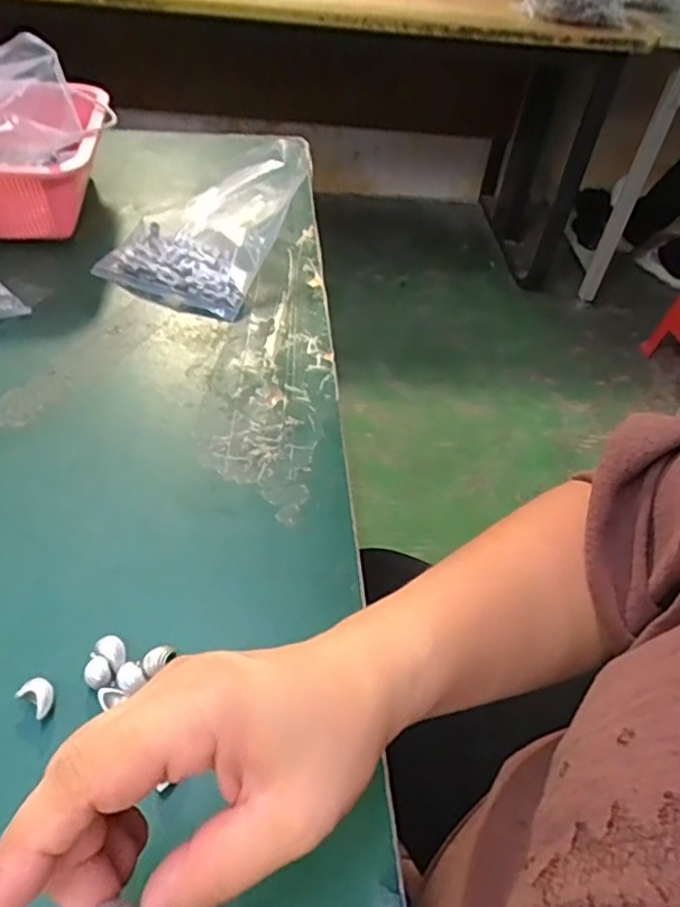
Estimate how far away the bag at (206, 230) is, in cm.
57.9
